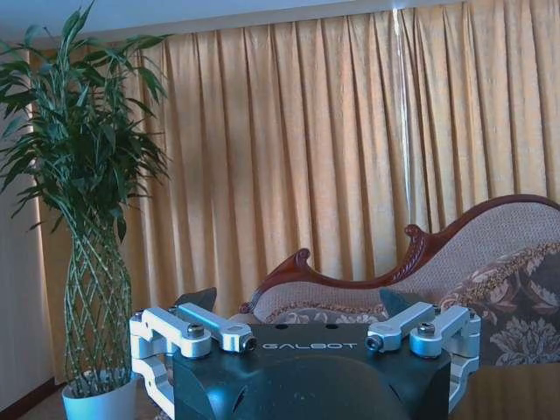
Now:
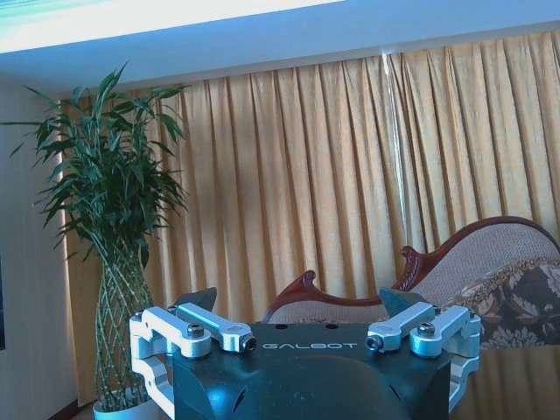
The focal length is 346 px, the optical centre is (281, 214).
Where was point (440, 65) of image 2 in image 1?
[457, 23]
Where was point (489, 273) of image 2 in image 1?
[504, 257]
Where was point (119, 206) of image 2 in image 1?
[89, 171]
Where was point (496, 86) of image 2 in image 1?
[518, 49]
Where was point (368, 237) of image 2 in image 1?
[369, 214]
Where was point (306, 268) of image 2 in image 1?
[300, 245]
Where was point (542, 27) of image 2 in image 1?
out of view
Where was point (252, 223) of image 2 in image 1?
[242, 195]
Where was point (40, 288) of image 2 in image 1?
[9, 260]
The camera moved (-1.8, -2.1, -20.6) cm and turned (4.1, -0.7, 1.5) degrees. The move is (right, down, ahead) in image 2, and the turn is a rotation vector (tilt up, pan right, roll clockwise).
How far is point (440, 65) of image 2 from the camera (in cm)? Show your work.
Same point in image 1: (457, 23)
Lens distortion: small
Corrected for the turn = (457, 23) rotated by (-4.1, 0.7, -1.5) degrees = (451, 49)
Shift in y = 49 − 65 = -16 px
Pixels from centre = 49 − 214 = -165 px
Depth = (focal length × move down − pixels from centre × move ahead) / shift = (346 × (-2.1) − (-165) × (-20.6)) / (-16) = (-726.6 − 3399) / (-16) = -4125.6 / (-16) = 257.9 cm
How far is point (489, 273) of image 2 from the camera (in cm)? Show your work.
Same point in image 1: (504, 257)
Lens distortion: small
Corrected for the turn = (504, 257) rotated by (-4.1, 0.7, -1.5) degrees = (514, 277)
Shift in x = 514 − 489 = 25 px
Pixels from centre = 514 − 281 = 233 px
Depth = (focal length × move right − pixels from centre × move ahead) / shift = (346 × (-1.8) − 233 × (-20.6)) / 25 = (-622.8 − (-4799.8)) / 25 = 4177 / 25 = 167.1 cm
